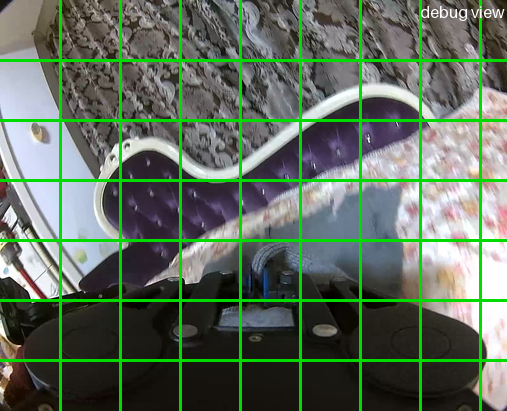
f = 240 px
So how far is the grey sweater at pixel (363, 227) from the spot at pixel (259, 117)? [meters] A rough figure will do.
That's roughly 0.51 m.
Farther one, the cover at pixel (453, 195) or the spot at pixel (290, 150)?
The spot at pixel (290, 150) sits farther back.
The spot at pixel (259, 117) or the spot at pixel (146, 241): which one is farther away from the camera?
The spot at pixel (146, 241) is farther.
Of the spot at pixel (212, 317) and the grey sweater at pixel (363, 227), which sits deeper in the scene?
I think the grey sweater at pixel (363, 227).
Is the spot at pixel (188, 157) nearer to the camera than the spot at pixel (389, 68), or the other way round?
Should be the spot at pixel (389, 68).
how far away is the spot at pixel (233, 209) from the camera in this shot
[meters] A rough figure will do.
Depth: 0.84 m.
